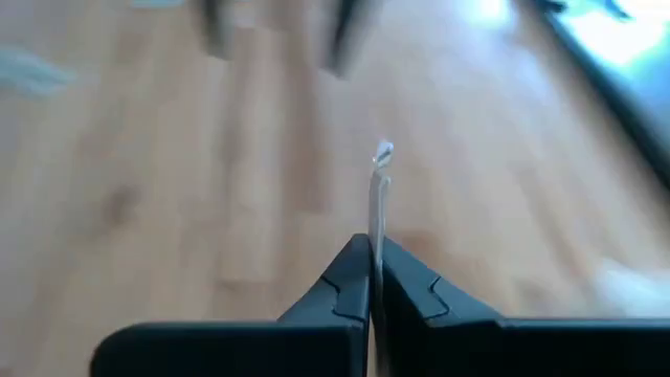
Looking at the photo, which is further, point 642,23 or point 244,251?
point 642,23

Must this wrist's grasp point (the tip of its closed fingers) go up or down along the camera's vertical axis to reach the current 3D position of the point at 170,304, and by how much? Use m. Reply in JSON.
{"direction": "down", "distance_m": 0.053}

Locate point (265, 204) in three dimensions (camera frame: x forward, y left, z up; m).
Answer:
(0.259, 0.058, -0.011)

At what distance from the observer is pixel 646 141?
34.3cm

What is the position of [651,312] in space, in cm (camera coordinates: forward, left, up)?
(25.4, -23.4, -9.3)

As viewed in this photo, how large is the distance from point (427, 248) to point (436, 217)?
0.030 m

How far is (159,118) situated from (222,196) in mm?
97

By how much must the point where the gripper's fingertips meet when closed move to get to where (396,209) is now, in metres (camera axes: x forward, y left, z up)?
(0.163, -0.033, 0.002)

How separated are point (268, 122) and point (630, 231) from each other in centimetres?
33.2

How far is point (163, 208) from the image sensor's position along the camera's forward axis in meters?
0.245

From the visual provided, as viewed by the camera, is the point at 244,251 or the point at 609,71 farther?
the point at 609,71

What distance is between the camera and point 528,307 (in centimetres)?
24.4

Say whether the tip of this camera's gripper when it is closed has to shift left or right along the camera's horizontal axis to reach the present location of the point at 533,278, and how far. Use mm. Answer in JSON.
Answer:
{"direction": "right", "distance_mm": 135}

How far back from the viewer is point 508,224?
0.279m

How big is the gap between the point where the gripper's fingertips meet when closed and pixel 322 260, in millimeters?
138

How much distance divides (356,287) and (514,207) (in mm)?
263

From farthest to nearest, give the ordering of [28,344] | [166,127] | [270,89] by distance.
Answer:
[270,89] → [166,127] → [28,344]

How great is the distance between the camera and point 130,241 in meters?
0.229

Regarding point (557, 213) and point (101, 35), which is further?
point (101, 35)

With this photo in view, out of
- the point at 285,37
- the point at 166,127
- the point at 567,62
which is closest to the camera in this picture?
the point at 166,127

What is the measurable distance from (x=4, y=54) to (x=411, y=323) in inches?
16.51

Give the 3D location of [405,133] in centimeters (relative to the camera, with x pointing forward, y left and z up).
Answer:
(31.9, -6.0, 5.3)

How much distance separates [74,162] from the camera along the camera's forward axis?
0.255 metres

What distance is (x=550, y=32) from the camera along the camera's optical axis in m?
0.458

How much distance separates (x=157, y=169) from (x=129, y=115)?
64mm

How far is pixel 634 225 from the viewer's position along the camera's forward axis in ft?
0.977

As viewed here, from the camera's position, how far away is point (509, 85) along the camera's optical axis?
1.253 feet
